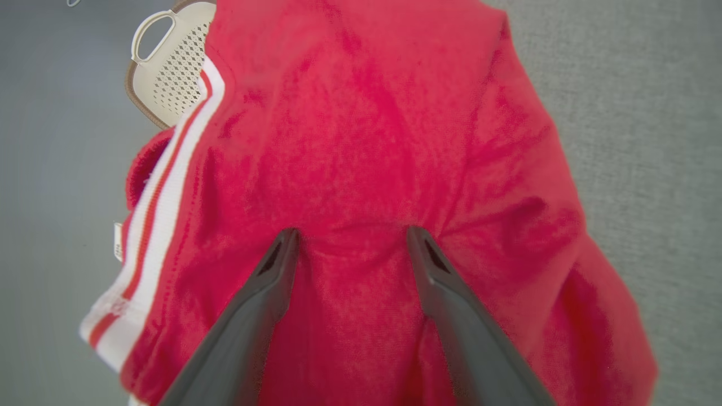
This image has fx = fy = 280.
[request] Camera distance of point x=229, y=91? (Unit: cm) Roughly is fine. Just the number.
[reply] 14
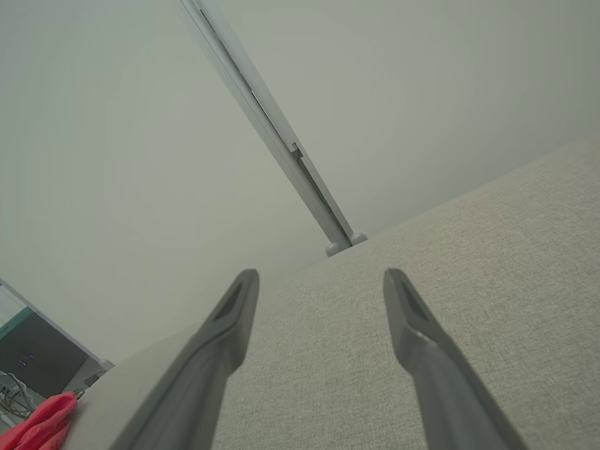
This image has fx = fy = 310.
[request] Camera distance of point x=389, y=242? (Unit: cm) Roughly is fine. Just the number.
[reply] 40
